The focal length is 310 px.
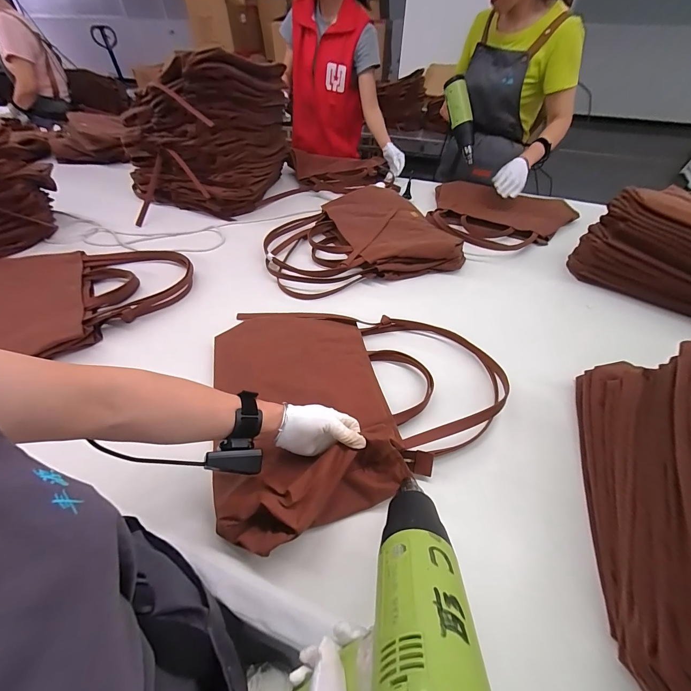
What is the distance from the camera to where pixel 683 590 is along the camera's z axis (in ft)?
0.93

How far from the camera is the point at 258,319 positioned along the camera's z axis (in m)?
0.66

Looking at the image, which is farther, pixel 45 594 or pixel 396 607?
pixel 396 607

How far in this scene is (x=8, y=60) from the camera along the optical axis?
1319 millimetres

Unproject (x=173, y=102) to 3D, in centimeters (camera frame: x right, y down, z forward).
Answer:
(-46.0, -65.2, 82.7)

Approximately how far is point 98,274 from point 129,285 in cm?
9.0

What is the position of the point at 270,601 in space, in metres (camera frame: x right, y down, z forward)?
(-0.089, 0.305, 0.372)

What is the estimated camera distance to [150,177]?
1.00 metres

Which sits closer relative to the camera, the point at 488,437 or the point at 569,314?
the point at 488,437

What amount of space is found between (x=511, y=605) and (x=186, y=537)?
429 millimetres

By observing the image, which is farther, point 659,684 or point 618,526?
point 618,526

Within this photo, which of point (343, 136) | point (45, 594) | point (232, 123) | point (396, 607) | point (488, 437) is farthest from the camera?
point (343, 136)

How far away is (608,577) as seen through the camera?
37.4 cm

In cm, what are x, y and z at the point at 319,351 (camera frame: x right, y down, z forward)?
(-5.1, 1.2, 60.9)

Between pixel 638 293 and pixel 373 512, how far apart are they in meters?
0.78

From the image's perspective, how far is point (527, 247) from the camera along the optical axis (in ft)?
2.99

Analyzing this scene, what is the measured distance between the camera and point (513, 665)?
350mm

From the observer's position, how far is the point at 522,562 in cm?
42.8

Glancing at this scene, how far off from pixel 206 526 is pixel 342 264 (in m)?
0.61

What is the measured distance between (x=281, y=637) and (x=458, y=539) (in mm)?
250

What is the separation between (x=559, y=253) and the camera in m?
0.90

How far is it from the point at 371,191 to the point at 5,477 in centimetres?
108.0

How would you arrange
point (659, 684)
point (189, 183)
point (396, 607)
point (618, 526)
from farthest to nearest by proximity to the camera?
point (189, 183) > point (618, 526) > point (659, 684) > point (396, 607)
